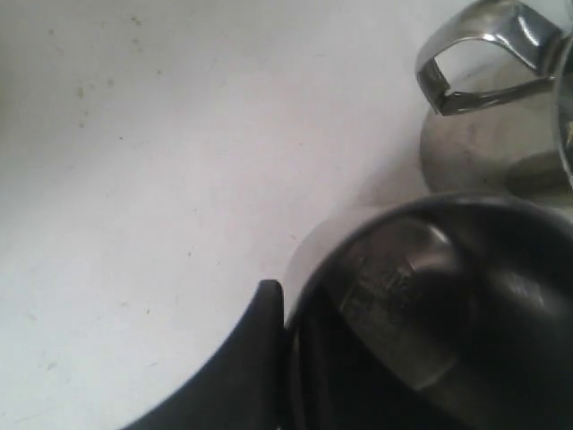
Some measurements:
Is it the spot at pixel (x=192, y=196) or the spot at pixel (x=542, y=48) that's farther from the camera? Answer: spot at pixel (x=192, y=196)
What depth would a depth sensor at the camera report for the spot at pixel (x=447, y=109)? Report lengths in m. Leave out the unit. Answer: 0.195
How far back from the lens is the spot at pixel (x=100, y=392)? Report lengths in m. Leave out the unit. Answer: 0.171
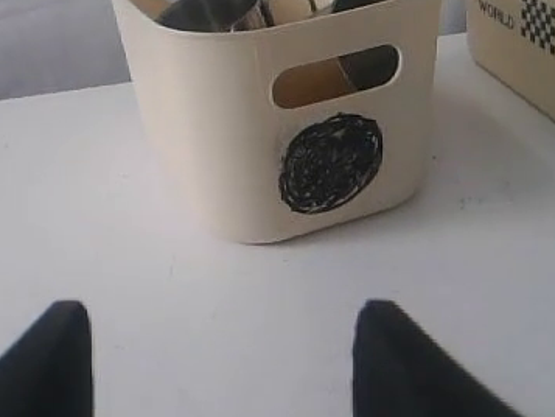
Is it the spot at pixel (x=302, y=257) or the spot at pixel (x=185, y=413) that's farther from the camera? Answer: spot at pixel (x=302, y=257)
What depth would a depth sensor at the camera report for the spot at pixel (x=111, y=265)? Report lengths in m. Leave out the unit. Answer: 0.471
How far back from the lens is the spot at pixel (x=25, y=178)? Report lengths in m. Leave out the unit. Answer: 0.573
